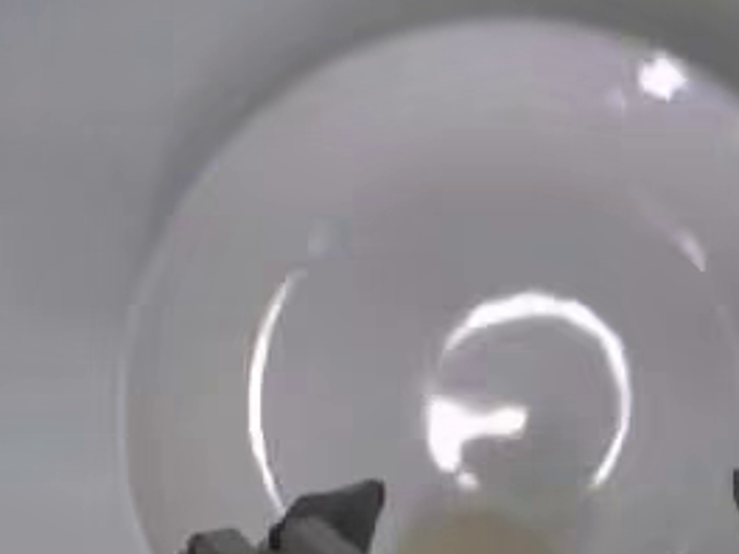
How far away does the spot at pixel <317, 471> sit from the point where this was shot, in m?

0.403 m

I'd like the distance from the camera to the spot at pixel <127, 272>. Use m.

0.403 m

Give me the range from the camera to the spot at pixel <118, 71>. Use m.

0.396 m

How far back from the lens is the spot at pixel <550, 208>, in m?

0.389 m

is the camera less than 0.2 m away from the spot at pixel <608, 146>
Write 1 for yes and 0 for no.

0

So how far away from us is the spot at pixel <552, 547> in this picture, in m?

0.403 m

